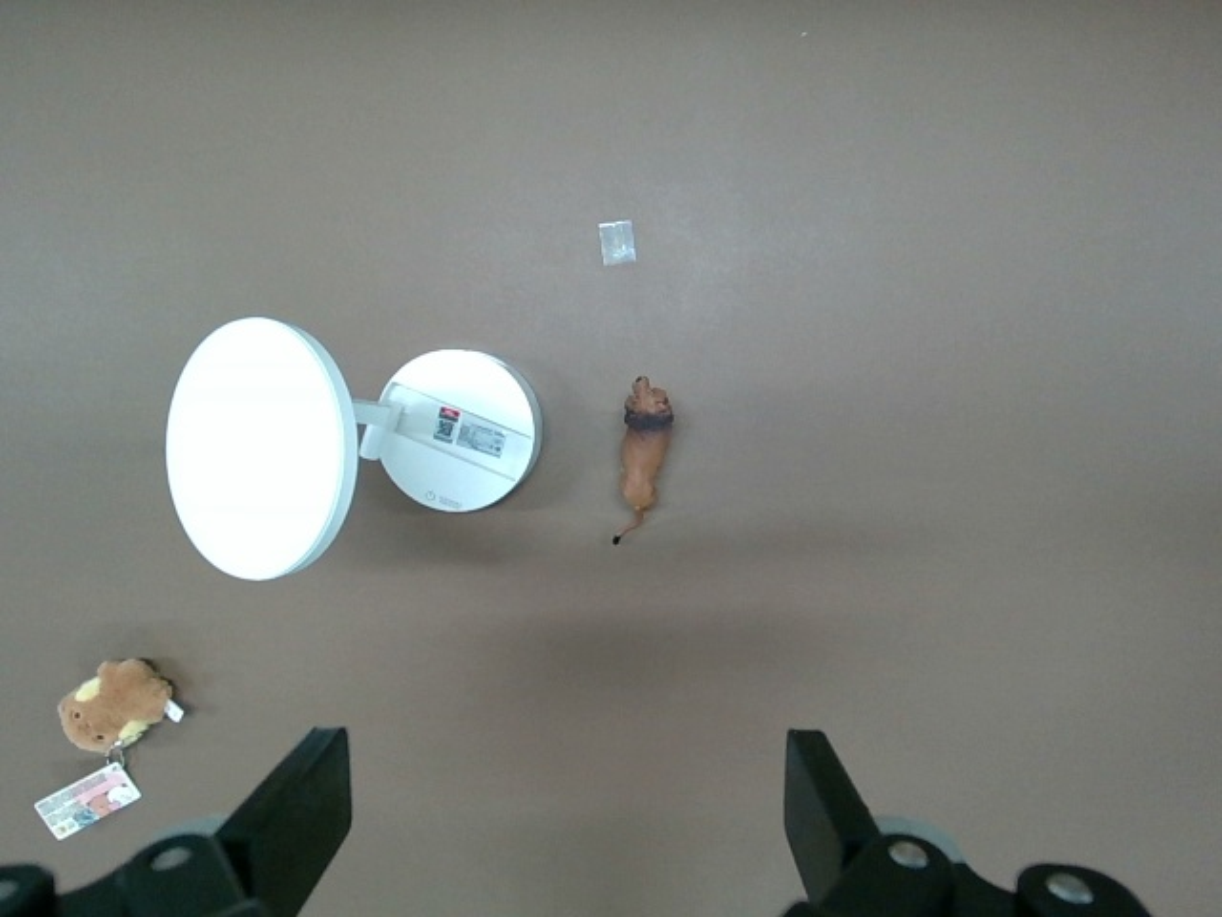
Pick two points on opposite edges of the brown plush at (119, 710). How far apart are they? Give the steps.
Real size ≈ 5.7 cm
Opposite edges: (92, 680), (140, 734)
Size in the image = √((140 − 92)² + (734 − 680)²) = 72 px
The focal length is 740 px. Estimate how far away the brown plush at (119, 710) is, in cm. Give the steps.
Distance = focal length × real size / size in the image = 740 × 5.7 / 72 = 58.6 cm
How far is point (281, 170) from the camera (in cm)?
54.9
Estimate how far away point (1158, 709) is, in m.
0.557
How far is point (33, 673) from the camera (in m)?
0.611
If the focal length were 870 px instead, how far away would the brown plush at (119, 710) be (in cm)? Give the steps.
Distance = focal length × real size / size in the image = 870 × 5.7 / 72 = 68.9 cm
